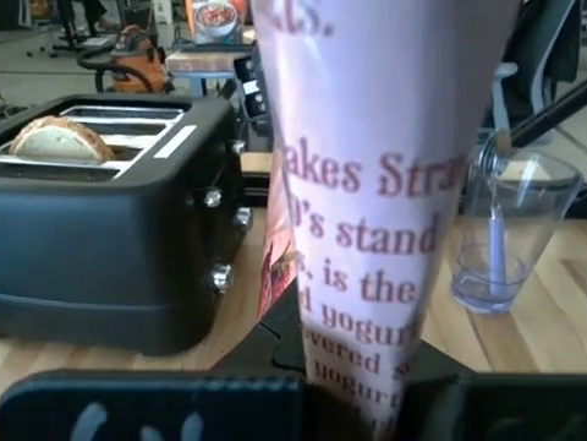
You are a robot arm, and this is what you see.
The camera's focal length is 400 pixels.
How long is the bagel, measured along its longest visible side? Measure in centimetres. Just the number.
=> 8.0
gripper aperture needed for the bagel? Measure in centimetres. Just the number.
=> 3.9
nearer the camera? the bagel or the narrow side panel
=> narrow side panel
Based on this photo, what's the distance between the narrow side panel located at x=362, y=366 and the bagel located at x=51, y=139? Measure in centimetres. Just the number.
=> 37.3
